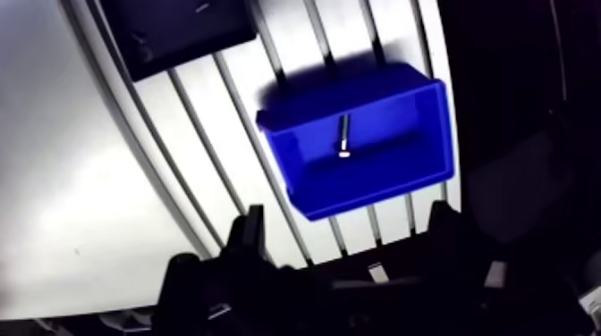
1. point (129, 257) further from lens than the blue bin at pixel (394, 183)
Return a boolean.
true
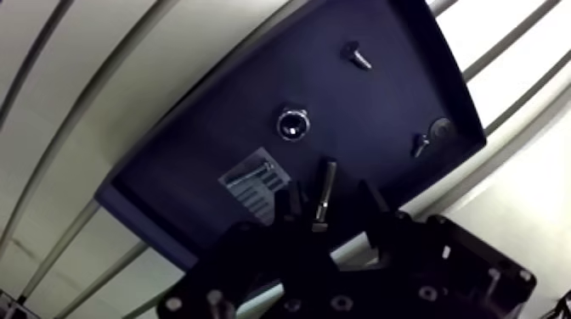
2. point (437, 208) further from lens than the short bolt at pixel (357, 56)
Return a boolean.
true
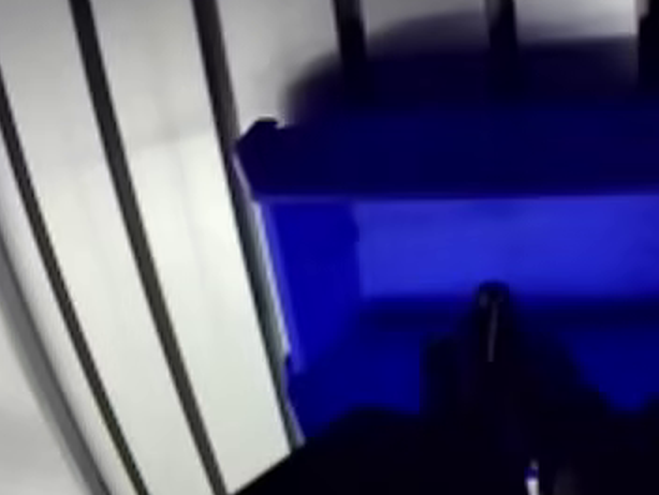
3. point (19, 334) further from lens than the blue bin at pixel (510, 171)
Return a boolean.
true
